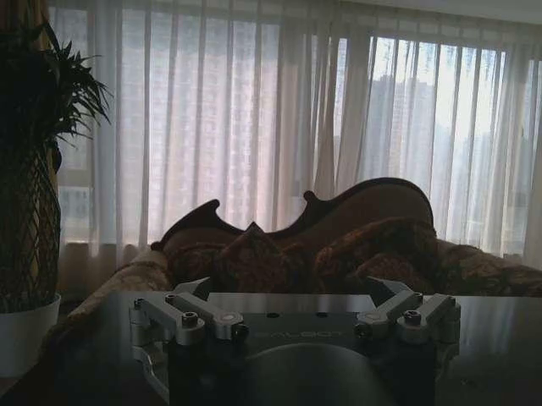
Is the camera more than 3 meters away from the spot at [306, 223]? No.
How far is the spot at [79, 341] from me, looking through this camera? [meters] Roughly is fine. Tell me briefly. Its depth is about 0.5 meters.
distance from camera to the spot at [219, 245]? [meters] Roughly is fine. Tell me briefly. The spot at [219, 245] sits about 1.7 meters away.
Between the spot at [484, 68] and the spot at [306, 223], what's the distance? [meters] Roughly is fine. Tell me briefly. ~2.1 meters
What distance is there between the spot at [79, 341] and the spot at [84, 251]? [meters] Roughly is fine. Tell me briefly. Looks like 2.3 meters.
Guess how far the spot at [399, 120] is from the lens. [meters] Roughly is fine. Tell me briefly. Roughly 2.7 meters from the viewpoint.
